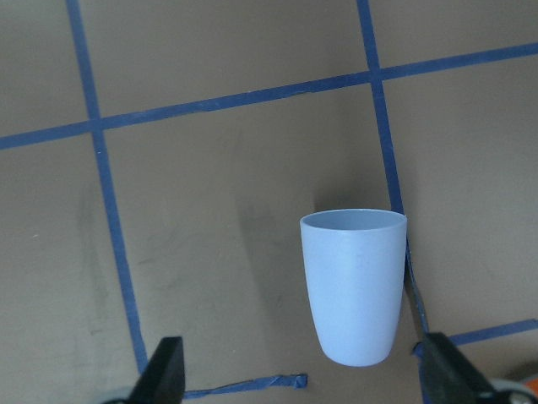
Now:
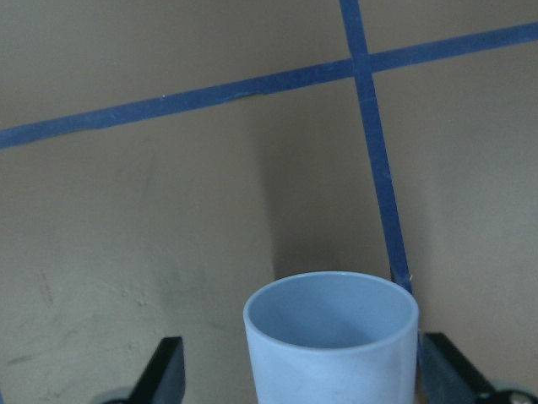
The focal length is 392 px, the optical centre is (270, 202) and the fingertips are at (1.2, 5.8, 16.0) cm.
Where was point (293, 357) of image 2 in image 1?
[332, 236]
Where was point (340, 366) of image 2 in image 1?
[359, 239]
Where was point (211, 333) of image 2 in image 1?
[273, 247]
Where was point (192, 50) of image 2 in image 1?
[268, 62]
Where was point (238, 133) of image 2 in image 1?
[295, 117]
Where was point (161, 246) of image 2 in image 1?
[243, 190]
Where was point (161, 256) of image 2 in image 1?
[242, 196]
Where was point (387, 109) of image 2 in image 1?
[391, 104]
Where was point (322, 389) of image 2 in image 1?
[349, 253]
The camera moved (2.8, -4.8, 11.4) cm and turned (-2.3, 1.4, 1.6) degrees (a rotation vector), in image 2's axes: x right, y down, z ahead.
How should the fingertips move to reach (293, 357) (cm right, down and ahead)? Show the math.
Same point in image 1: (332, 236)
Lens distortion: small
Corrected for the turn = (332, 236) rotated by (2.3, -1.4, -1.6) degrees = (323, 219)
Disparity in y = 219 - 357 = -138 px
Pixels from centre = 219 - 202 = 17 px
Depth = (focal length · move down - pixels from centre · move ahead) / disparity = (392 · (-4.8) - 17 · 11.4) / (-138) = (-1881.6 - 193.8) / (-138) = -2075.4 / (-138) = 15.0 cm
Right of the camera = (x - centre x) · depth / focal length = (293 - 270) · 15.0 / 392 = 0.9 cm
Down from the camera = (y - centre y) · depth / focal length = (357 - 202) · 15.0 / 392 = 5.9 cm
From the fingertips = (right, down, depth) - fingertips = (0.9, 5.9, 15.0) - (1.2, 5.8, 16.0) = (-0.3, 0.1, -1.0) cm
If I closed now, would that point be between the fingertips? yes
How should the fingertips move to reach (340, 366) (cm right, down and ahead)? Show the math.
Same point in image 1: (359, 239)
Lens distortion: small
Corrected for the turn = (359, 239) rotated by (2.3, -1.4, -1.6) degrees = (350, 221)
Disparity in y = 221 - 366 = -145 px
Pixels from centre = 221 - 202 = 19 px
Depth = (focal length · move down - pixels from centre · move ahead) / disparity = (392 · (-4.8) - 19 · 11.4) / (-145) = (-1881.6 - 216.6) / (-145) = -2098.2 / (-145) = 14.5 cm
Right of the camera = (x - centre x) · depth / focal length = (340 - 270) · 14.5 / 392 = 2.6 cm
Down from the camera = (y - centre y) · depth / focal length = (366 - 202) · 14.5 / 392 = 6.1 cm
From the fingertips = (right, down, depth) - fingertips = (2.6, 6.1, 14.5) - (1.2, 5.8, 16.0) = (1.4, 0.3, -1.5) cm
If I closed now, would that point be between the fingertips? yes
